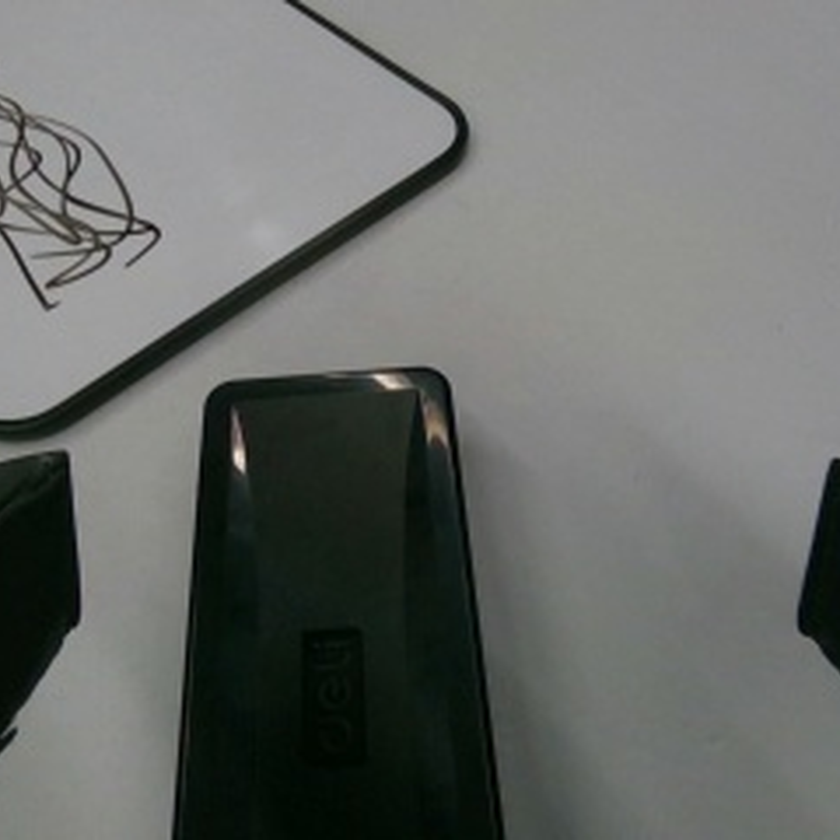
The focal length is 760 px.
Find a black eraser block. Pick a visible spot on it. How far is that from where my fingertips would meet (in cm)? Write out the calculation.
Where the fingertips would meet: at (419, 464), depth ≈ 11.2 cm
Black eraser block: at (337, 750), depth ≈ 11.7 cm
Ahead = object depth - fingertip depth = 11.7 - 11.2 = 0.5 cm
Right of the fingertips ≈ -1.2 cm
Down from the fingertips ≈ 4.4 cm
Total distance = √(ahead² + right² + down²) = √(0.5² + (-1.2)² + 4.4²) = 4.6 cm
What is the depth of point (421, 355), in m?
0.185
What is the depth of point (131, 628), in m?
0.154
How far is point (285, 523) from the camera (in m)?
0.136
